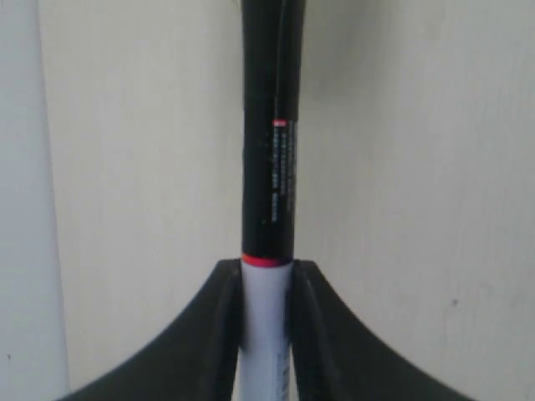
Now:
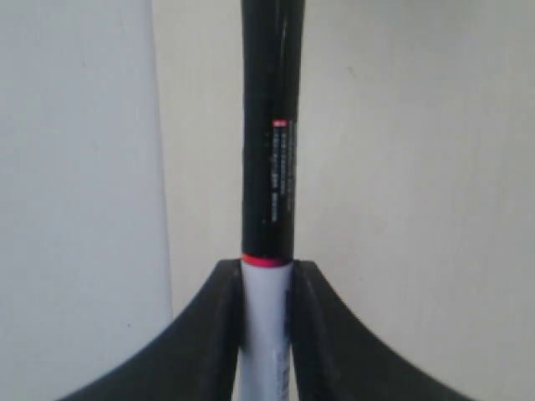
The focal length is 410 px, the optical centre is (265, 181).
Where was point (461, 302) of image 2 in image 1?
[361, 210]
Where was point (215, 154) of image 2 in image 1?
[109, 131]
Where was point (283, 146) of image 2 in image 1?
moved
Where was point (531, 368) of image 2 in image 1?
[433, 258]
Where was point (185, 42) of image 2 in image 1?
[72, 18]
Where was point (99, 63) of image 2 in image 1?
out of view
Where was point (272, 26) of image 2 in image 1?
moved
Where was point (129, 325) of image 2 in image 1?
[13, 356]
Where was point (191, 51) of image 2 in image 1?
[78, 25]
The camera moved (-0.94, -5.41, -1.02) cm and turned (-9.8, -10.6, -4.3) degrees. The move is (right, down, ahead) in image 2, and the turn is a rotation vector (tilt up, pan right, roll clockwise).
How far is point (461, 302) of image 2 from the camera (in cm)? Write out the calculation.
In image 1: (361, 210)
Lens distortion: small
Without the rotation = (361, 210) rotated by (9.8, 10.6, 4.3) degrees = (446, 150)
Shift in y = 150 - 302 = -152 px
Pixels from centre = 150 - 181 = -31 px
Depth = (focal length * move down - pixels from centre * move ahead) / shift = (410 * (-5.41) - (-31) * (-1.02)) / (-152) = (-2218.1 - 31.62) / (-152) = -2249.72 / (-152) = 14.8 cm
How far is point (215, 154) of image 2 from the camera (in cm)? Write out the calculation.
In image 1: (109, 131)
Lens distortion: small
Without the rotation = (109, 131) rotated by (9.8, 10.6, 4.3) degrees = (194, 53)
Shift in y = 53 - 154 = -101 px
Pixels from centre = 53 - 181 = -128 px
Depth = (focal length * move down - pixels from centre * move ahead) / shift = (410 * (-5.41) - (-128) * (-1.02)) / (-101) = (-2218.1 - 130.56) / (-101) = -2348.66 / (-101) = 23.3 cm
